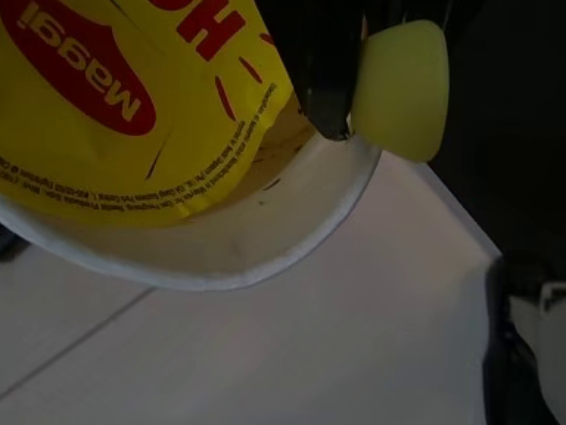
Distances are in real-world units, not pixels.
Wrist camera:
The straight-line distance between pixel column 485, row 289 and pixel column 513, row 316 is 5.8 centimeters.
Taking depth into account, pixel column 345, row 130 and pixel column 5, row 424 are 63.3 centimeters apart.
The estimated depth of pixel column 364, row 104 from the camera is 8.3 centimeters.
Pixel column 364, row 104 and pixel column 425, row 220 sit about 54.5 centimeters from each other.
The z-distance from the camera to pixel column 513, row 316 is 52.5 centimeters.
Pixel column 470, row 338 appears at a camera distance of 57.1 centimeters.
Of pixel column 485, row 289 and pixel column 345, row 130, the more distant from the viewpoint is pixel column 485, row 289.
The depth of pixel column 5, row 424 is 60.4 centimeters.
